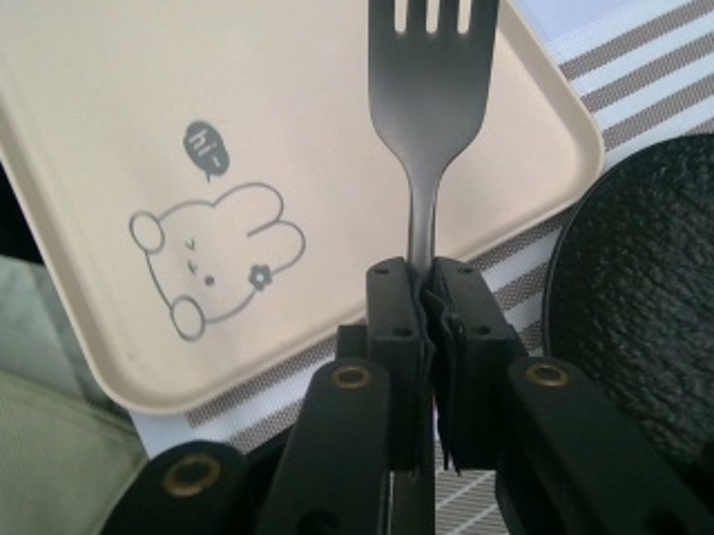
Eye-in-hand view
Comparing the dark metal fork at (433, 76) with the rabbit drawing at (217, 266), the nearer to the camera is the dark metal fork.
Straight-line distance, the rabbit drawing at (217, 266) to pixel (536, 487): 7.8 inches.
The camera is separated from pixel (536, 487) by 2.4 inches.
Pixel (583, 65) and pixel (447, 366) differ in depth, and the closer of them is pixel (447, 366).
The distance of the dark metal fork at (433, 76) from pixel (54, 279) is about 7.7 inches.
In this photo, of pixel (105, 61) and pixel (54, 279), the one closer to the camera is pixel (54, 279).
